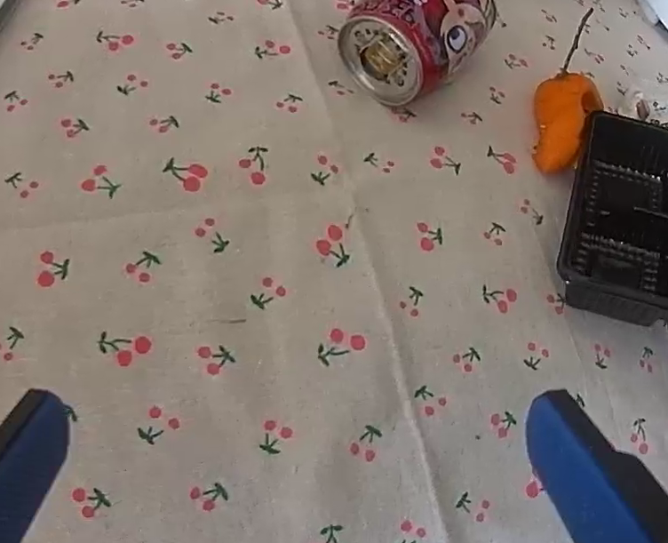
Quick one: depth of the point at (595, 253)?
0.236m
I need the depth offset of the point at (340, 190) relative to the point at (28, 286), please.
0.052m
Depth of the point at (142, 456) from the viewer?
0.166m
